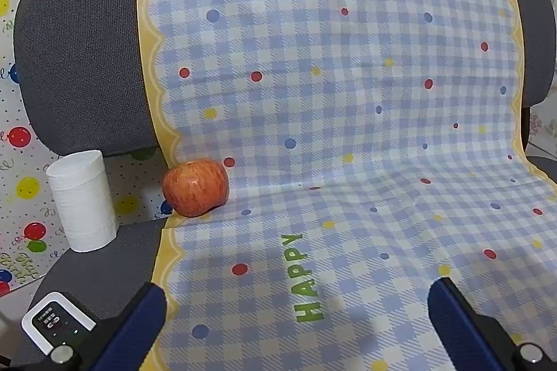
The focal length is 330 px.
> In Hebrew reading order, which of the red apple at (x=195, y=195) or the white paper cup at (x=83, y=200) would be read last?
the white paper cup
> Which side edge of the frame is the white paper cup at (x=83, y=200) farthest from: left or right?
right
